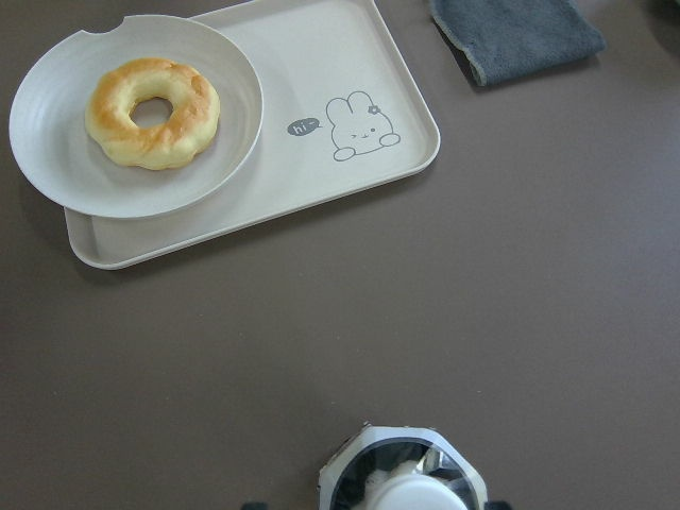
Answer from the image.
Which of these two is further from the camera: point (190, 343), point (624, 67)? point (624, 67)
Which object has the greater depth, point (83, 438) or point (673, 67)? point (673, 67)
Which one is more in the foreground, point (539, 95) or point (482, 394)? point (482, 394)
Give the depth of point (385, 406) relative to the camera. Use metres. 0.345 metres
